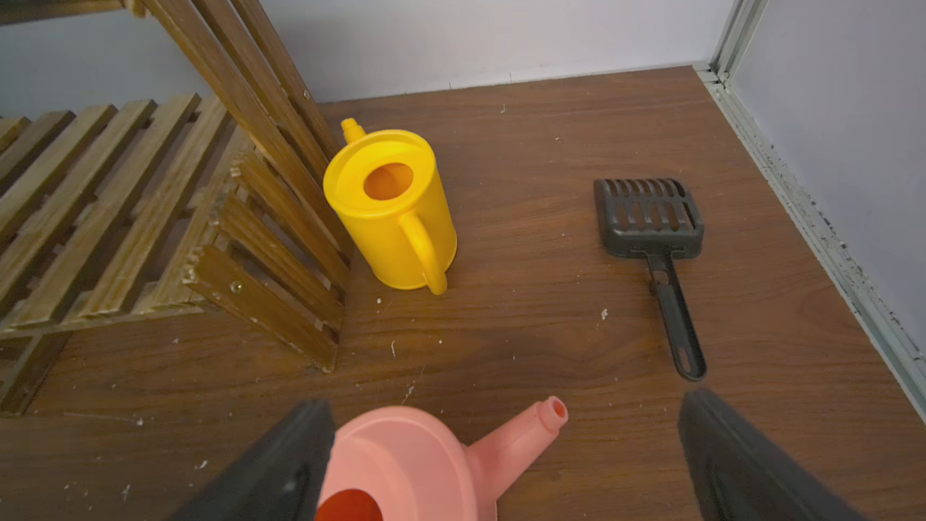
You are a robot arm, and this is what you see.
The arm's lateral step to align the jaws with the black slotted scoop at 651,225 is 0.148 meters right.
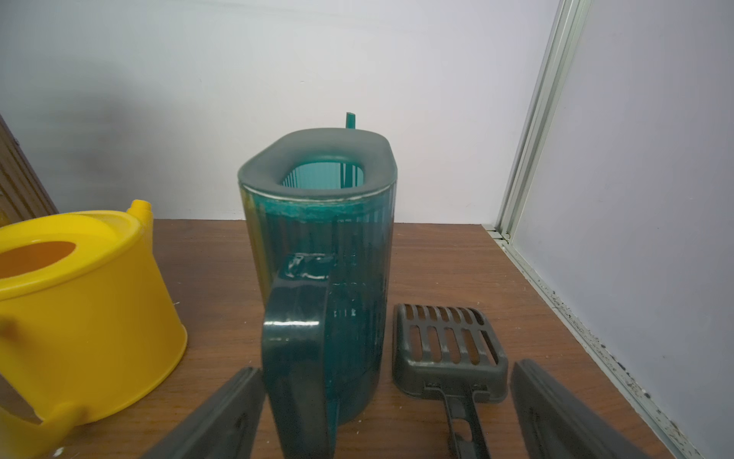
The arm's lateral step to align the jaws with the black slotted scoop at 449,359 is 0.054 meters right.
